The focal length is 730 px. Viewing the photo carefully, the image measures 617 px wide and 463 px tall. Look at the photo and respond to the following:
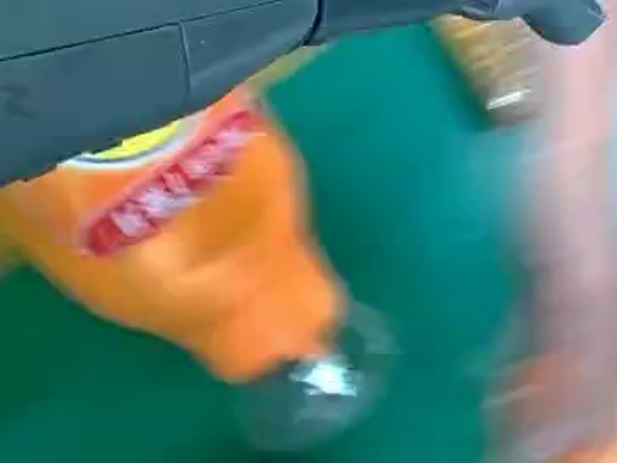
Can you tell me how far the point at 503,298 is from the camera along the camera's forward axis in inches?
13.37

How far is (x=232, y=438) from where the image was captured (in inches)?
10.08

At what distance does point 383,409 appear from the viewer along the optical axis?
0.29 m

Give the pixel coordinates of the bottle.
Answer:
[199, 225]

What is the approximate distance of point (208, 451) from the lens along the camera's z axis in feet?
0.82
